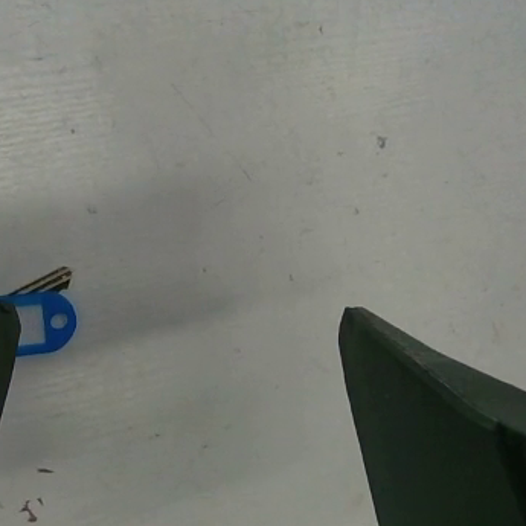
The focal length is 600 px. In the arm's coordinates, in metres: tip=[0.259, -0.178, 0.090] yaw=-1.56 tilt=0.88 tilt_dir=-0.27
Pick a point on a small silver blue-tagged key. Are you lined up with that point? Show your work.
Small silver blue-tagged key: pixel (40, 295)
Going straight down, the gripper lands at: (117, 284)
Gap right in the picture ≈ -0.028 m
Gap up in the picture ≈ -0.004 m
Picture right, in the arm's axes = (cos(yaw), sin(yaw)) = (cos(-1.56), sin(-1.56)) = (0.011, -1.000)
Picture up, in the arm's axes = (-sin(yaw), cos(yaw)) = (1.000, 0.011)
Move = gap right × picture right + gap up × picture up = -0.028 × (0.011, -1.000) + (-0.004) × (1.000, 0.011) = (-0.004, 0.028) m
Target = tip + move = (0.259, -0.178) + (-0.004, 0.028) = (0.255, -0.150) m
Length of the move = √((-0.004)² + 0.028²) = 0.028 m
Lined up (within 0.02 m)? 0.028 ≥ 0.02, so no
